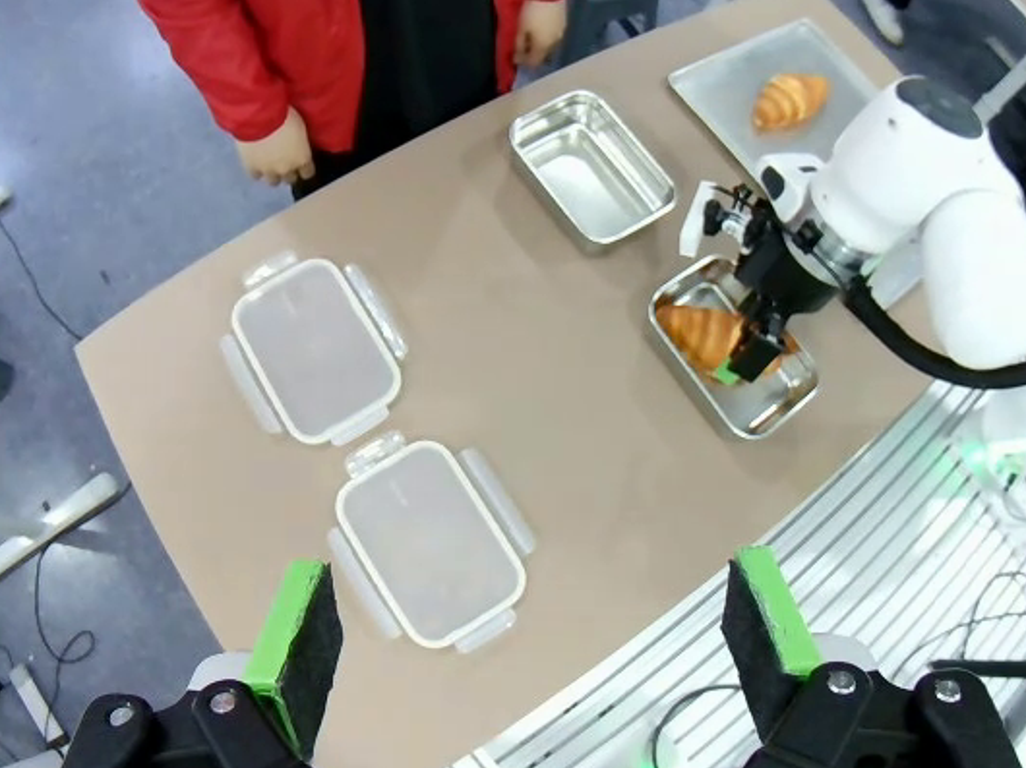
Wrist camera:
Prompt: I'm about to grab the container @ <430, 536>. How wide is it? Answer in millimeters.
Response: About 184 millimetres, judging by the image.

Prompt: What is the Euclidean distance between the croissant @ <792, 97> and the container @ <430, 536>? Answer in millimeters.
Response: 699 millimetres or so.

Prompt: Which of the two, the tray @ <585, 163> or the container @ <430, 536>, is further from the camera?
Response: The more distant is the tray.

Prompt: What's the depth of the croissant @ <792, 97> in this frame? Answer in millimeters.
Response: I'd estimate 824 millimetres.

